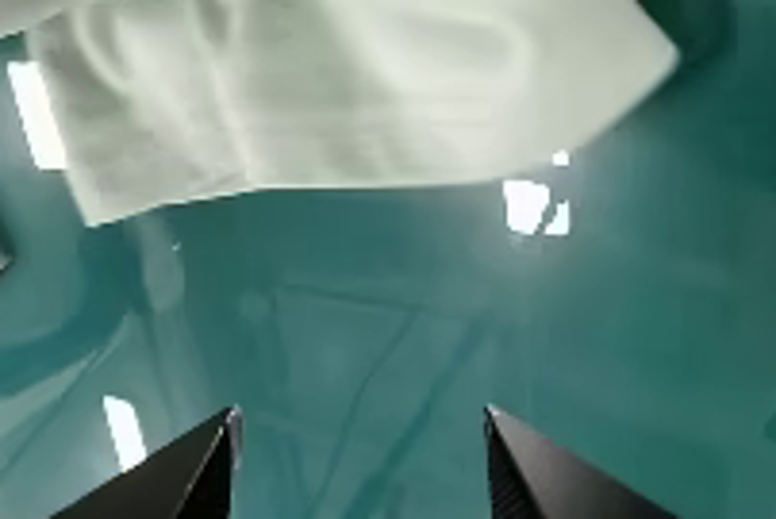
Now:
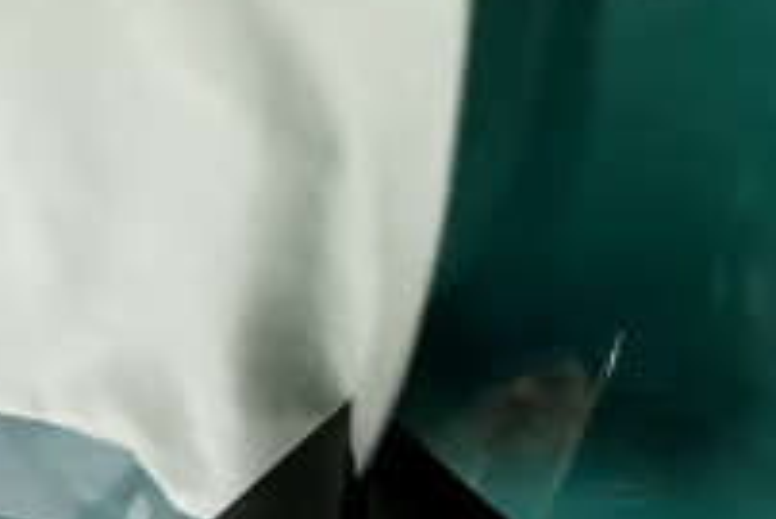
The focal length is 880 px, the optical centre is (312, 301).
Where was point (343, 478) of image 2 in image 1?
on the gripper
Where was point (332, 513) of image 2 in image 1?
on the gripper
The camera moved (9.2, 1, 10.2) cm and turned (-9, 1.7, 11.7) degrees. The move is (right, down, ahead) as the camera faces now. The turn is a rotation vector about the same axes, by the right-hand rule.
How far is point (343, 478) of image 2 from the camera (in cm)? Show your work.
In image 1: it moves with the camera, so can't triangulate
Depth by eye ≈ 13.4 cm
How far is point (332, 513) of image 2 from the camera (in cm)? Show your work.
In image 1: it moves with the camera, so can't triangulate
Depth by eye ≈ 12.1 cm
